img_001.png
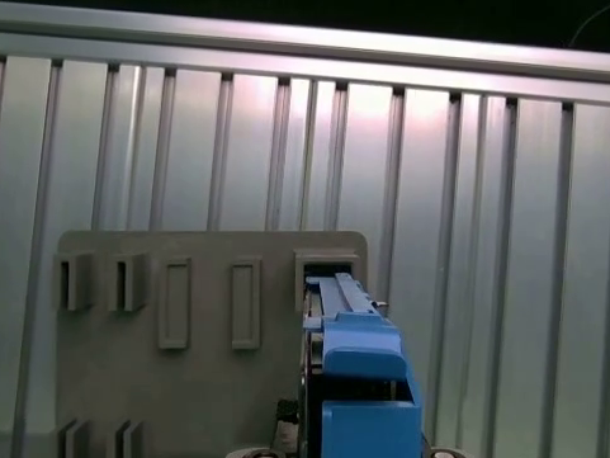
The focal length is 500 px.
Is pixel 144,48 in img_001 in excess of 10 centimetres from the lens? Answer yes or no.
yes

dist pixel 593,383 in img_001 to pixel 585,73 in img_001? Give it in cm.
21.5 centimetres

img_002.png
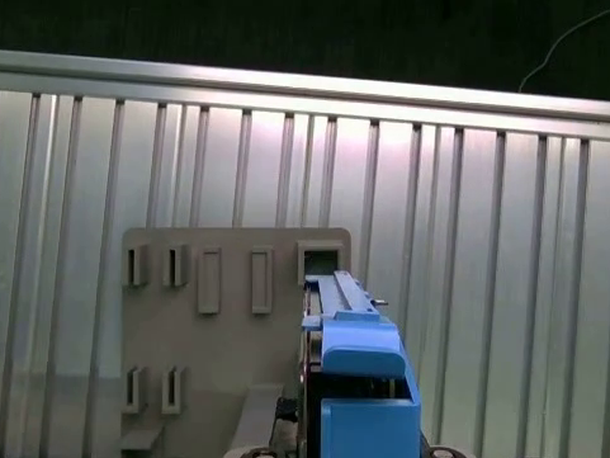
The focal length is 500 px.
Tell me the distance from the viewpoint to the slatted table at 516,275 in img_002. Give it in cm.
46.4 centimetres

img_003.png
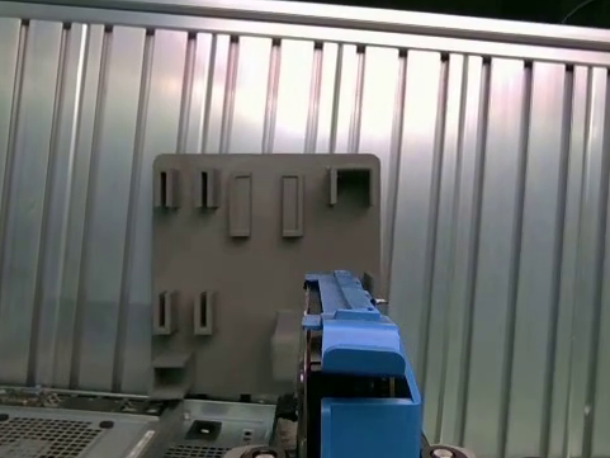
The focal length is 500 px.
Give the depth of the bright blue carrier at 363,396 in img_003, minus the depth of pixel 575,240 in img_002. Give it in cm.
-35.2 centimetres

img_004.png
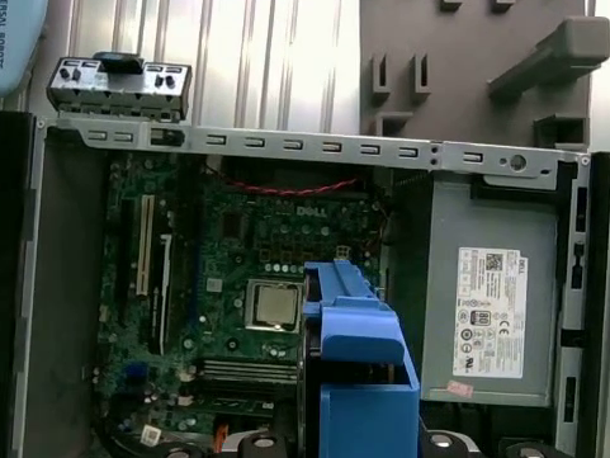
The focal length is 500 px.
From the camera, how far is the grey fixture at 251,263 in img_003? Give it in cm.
45.7 centimetres

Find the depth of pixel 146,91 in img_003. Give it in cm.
46.3 centimetres

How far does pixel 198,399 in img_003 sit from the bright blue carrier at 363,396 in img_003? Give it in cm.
38.5 centimetres

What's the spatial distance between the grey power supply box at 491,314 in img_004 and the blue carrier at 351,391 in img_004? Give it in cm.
22.1 centimetres

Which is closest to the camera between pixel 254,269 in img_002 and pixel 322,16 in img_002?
pixel 254,269 in img_002

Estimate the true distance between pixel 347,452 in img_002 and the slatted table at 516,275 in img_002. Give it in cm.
40.7 centimetres

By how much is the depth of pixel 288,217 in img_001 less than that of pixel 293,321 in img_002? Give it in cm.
11.3 centimetres

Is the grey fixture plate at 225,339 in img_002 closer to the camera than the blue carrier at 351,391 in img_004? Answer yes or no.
no

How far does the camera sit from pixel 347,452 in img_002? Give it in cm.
10.3 centimetres

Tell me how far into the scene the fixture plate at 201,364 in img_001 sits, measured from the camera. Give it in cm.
33.7 centimetres

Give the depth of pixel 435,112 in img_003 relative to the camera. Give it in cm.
46.3 centimetres

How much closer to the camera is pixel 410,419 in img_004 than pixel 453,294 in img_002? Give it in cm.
35.6 centimetres

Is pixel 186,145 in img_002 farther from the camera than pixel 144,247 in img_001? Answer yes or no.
yes

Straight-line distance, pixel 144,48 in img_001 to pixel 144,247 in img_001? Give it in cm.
13.8 centimetres

